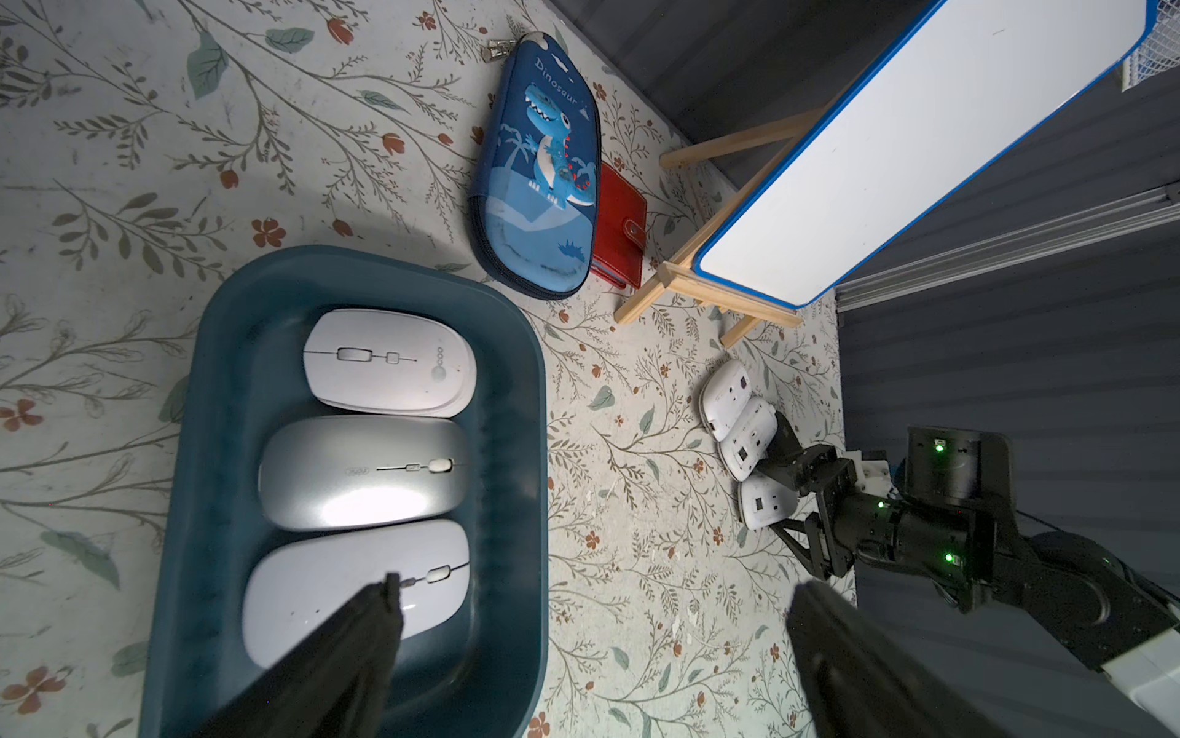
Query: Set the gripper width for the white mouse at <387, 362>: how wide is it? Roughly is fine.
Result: 2 inches
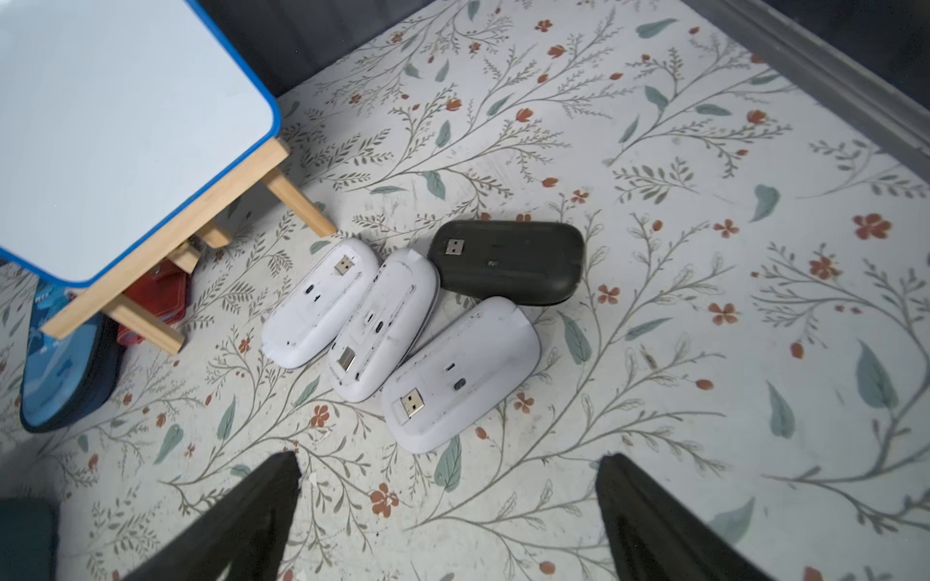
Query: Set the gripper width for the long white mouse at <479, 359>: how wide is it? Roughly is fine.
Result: 2 inches
